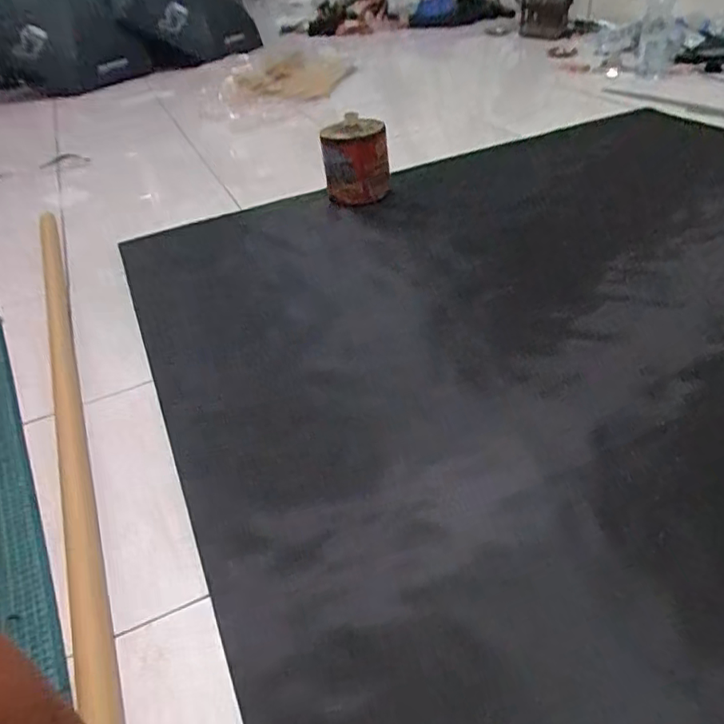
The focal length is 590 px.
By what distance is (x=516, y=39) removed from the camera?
2226 mm

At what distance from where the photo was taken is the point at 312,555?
81.9 cm

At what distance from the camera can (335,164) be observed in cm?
126.9

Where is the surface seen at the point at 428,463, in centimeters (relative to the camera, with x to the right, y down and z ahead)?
(9.5, 14.5, 83.4)

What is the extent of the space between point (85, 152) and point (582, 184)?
5.439 ft

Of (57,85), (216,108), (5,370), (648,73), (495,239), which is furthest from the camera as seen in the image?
(57,85)

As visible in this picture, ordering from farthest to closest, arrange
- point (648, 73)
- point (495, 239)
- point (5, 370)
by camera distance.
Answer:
point (648, 73), point (495, 239), point (5, 370)

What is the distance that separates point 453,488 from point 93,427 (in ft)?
1.763

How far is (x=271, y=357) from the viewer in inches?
50.83

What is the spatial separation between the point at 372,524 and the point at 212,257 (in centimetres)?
76.3

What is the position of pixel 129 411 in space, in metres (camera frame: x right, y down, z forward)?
(-0.341, 0.072, 0.860)

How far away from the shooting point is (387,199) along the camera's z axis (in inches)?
51.63

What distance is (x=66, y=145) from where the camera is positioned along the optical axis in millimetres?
2109

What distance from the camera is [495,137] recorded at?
2224mm

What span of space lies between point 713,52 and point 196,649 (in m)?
2.260

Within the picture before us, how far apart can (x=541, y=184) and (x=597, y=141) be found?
0.848 ft

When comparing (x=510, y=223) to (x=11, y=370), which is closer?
(x=11, y=370)

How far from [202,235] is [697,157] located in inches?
41.93

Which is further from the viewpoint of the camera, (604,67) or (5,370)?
(604,67)

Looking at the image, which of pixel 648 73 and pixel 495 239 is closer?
pixel 495 239

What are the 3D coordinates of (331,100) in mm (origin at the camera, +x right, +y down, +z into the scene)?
(-114, -971, 2177)

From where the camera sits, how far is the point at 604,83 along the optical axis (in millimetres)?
2110

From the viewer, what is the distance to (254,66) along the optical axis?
5.737 ft
